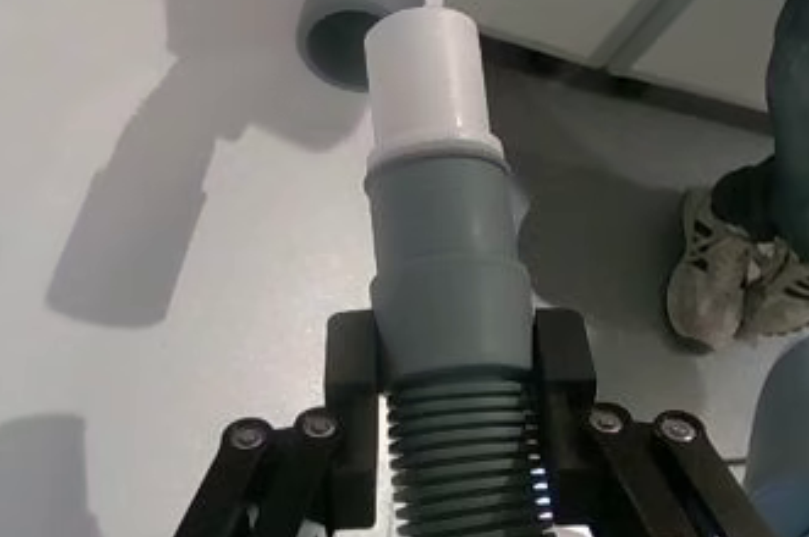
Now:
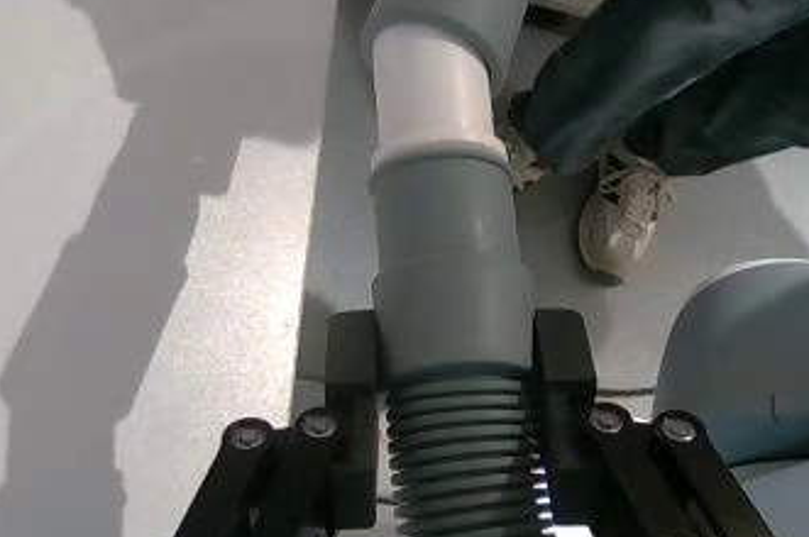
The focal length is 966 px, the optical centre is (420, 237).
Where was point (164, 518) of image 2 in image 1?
out of view
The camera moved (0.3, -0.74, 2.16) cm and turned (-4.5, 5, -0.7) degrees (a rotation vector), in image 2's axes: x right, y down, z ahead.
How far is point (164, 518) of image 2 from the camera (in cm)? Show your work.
Match in image 1: out of view, so can't triangulate
Estimated depth ≈ 23.4 cm
